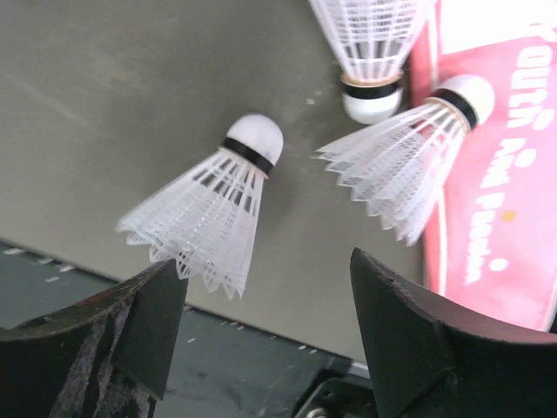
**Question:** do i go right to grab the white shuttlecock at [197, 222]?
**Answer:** No.

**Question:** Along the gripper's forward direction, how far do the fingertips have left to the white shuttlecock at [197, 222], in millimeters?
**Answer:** 12 mm.

